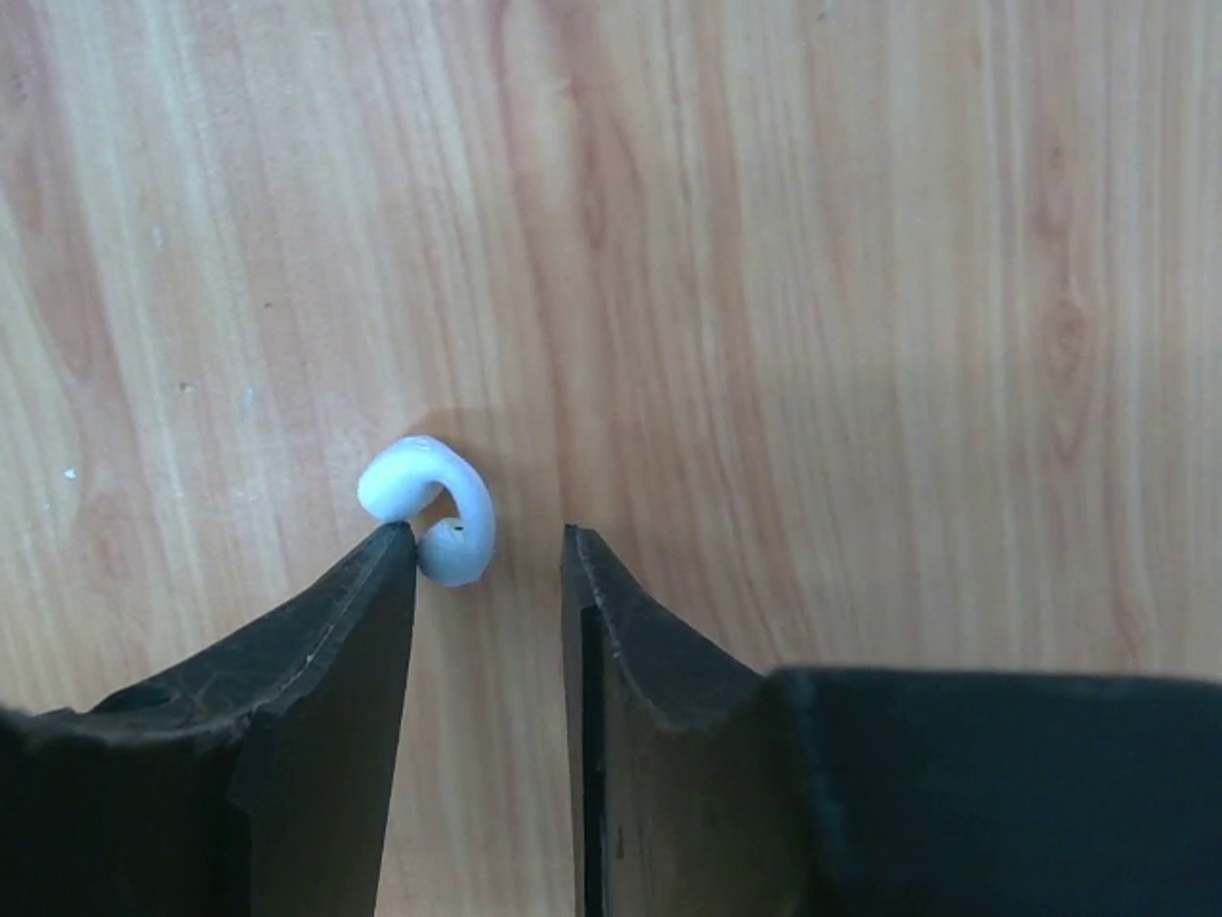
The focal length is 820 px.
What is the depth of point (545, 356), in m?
0.147
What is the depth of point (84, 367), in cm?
15.5
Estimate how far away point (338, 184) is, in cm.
14.3
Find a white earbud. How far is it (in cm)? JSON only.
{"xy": [403, 478], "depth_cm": 14.7}
